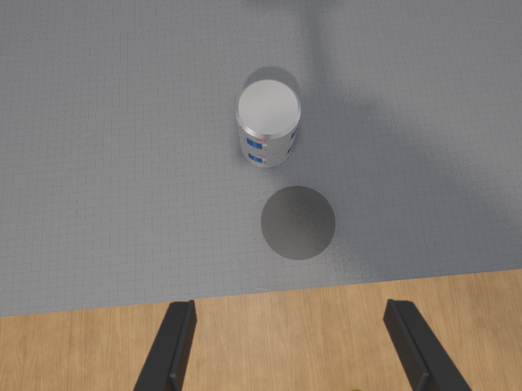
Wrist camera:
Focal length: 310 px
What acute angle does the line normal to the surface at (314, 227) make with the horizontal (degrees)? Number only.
90
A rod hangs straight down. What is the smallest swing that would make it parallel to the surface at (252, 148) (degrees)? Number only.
0
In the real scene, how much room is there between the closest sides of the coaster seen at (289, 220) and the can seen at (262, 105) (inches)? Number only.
1.3
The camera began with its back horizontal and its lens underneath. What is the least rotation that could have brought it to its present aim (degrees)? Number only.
12
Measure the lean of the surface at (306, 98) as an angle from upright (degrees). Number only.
90
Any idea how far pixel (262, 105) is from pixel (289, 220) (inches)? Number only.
6.3
